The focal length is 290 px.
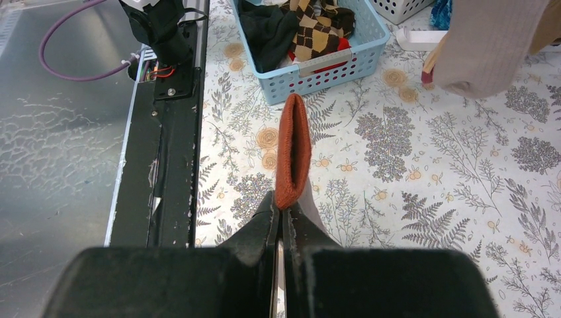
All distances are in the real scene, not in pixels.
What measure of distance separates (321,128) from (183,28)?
1.203 ft

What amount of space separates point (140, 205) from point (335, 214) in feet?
0.96

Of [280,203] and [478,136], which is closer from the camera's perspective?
[280,203]

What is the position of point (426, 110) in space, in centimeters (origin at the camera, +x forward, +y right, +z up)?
(45.2, 22.7, 8.1)

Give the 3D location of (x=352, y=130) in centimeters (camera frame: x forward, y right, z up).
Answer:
(45.2, 11.0, 5.1)

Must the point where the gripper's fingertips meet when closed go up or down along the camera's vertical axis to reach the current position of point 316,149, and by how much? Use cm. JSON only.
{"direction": "up", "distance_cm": 3.8}

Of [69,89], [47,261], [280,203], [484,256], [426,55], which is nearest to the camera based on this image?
[280,203]

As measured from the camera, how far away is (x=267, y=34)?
1.653ft

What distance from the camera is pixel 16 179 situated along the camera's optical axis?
1.579 ft

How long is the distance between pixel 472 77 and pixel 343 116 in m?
0.23

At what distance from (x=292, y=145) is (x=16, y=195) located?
0.56 meters

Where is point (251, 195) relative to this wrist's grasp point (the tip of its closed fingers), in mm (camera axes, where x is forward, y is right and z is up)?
(275, -46, -31)

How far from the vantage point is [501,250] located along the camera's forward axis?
13.99 inches

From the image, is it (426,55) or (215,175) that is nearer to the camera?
(215,175)

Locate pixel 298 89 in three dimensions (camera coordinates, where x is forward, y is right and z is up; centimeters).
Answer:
(46.7, 2.5, 11.9)

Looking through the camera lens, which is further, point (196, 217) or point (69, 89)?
point (69, 89)

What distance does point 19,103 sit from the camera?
560 millimetres

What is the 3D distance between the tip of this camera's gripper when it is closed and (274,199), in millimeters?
24

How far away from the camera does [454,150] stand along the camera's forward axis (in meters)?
0.42

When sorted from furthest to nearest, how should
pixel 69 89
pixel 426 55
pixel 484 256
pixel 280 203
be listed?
pixel 69 89 → pixel 426 55 → pixel 484 256 → pixel 280 203

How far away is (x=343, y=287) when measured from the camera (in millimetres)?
32

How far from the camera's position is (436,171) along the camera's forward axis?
0.41m

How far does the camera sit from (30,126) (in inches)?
20.87

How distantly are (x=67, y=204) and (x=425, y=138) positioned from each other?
1.864 ft

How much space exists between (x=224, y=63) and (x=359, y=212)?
36.8 centimetres

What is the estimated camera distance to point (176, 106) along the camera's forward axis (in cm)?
51.0

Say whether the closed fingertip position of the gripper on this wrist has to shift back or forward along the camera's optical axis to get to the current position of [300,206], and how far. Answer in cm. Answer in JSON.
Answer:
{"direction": "back", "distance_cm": 2.6}
